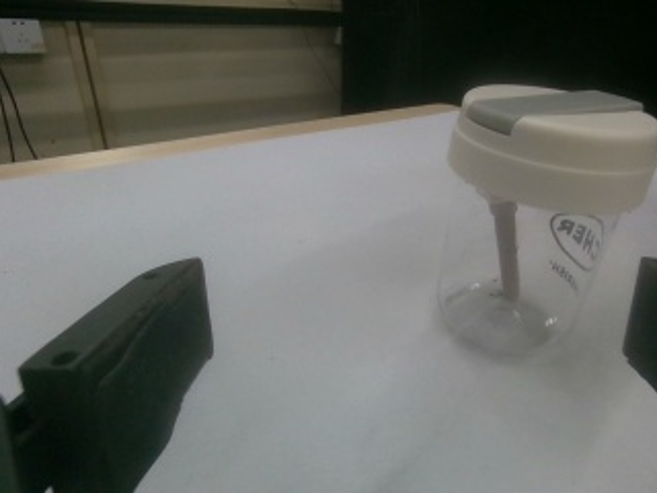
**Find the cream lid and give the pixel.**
(553,144)

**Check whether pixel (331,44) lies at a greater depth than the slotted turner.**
Slotted turner not visible

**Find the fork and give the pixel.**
Not in frame

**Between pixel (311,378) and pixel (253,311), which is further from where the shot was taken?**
Pixel (253,311)

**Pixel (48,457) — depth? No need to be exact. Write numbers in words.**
Six centimetres

